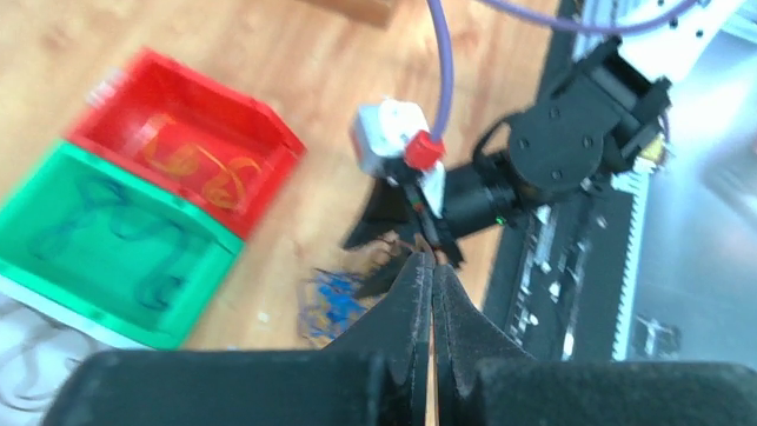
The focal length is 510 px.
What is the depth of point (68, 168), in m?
0.462
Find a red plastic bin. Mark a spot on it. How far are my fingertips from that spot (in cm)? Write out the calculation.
Where the fingertips would meet: pixel (431, 268), depth: about 14.9 cm
Red plastic bin: pixel (180, 130), depth: about 55.8 cm
Ahead = object depth - fingertip depth = 55.8 - 14.9 = 40.9 cm
Right of the fingertips: about -27.9 cm
Down from the fingertips: about -10.2 cm
Distance = sqrt(ahead^2 + right^2 + down^2) = sqrt(40.9^2 + (-27.9)^2 + (-10.2)^2) = 50.5 cm
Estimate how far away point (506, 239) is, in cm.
59.0
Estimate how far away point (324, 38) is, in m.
0.641
